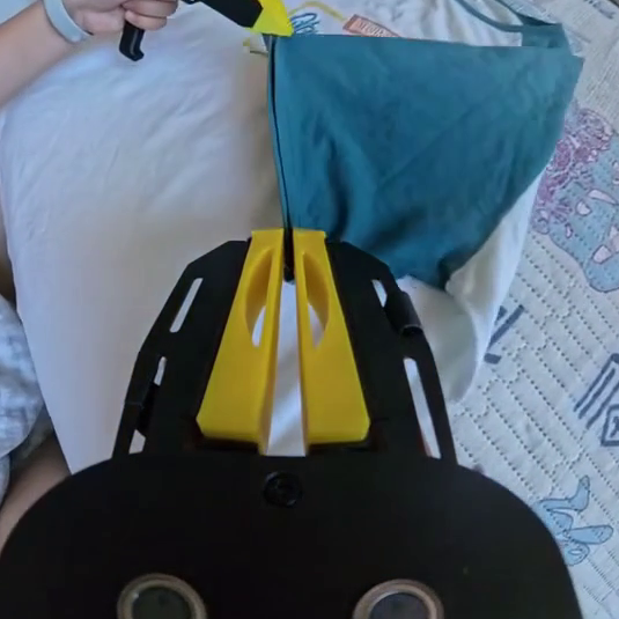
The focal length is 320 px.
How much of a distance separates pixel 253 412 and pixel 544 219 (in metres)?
0.19

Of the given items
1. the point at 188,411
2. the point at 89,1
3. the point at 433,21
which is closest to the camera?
the point at 188,411

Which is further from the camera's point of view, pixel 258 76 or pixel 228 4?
pixel 258 76

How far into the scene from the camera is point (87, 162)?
7.92 inches

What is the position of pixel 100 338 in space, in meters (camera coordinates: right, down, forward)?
(-0.125, 0.023, 0.173)

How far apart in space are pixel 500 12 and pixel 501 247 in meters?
0.27

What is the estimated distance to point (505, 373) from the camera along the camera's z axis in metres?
0.15

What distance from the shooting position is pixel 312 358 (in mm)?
76

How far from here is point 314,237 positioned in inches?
4.29

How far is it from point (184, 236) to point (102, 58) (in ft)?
0.84

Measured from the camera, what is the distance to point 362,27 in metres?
0.20

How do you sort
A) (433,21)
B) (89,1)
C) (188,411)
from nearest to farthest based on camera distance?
(188,411) → (89,1) → (433,21)

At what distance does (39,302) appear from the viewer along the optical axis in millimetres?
189

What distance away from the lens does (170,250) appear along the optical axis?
17.9 centimetres

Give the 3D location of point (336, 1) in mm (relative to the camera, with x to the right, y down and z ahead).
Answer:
(32, -289, 217)

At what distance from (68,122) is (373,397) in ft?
1.08

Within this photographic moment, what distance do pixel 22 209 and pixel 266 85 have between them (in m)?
0.24

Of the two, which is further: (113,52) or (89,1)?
(113,52)

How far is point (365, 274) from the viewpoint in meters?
0.10

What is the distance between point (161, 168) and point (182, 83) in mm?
92

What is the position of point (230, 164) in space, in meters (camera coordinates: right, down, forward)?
(-0.050, -0.091, 0.188)

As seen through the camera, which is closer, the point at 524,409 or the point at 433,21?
the point at 524,409

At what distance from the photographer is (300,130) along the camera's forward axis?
146 mm
